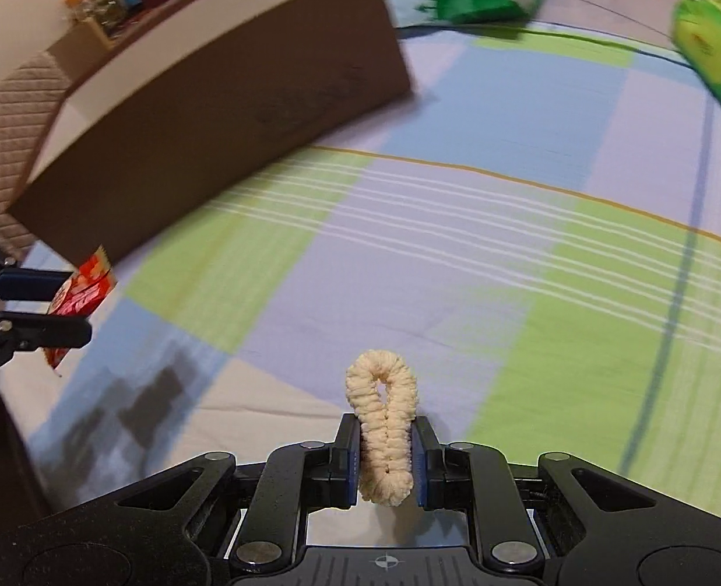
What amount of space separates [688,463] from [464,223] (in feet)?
0.595

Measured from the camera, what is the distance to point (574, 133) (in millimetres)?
262

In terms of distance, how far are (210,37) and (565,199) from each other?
44.0 centimetres

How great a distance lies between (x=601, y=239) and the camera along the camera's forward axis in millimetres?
217

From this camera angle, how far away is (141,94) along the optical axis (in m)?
0.254

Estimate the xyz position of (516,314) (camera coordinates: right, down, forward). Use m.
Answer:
(0.079, 0.010, 0.213)

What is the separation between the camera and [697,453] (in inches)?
5.74

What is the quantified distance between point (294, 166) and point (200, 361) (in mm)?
165

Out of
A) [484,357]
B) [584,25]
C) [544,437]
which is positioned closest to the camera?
[544,437]

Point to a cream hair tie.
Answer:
(383, 426)

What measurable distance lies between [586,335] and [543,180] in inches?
4.23

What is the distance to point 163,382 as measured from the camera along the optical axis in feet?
0.871

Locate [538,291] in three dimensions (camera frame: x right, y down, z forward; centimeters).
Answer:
(9.3, -0.1, 21.5)

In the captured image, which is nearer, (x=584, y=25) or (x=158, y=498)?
(x=158, y=498)

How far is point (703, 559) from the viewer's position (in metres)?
0.040

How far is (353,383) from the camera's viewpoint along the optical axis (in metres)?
0.143

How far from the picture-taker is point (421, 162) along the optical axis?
11.36 inches

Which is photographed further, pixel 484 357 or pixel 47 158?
pixel 47 158
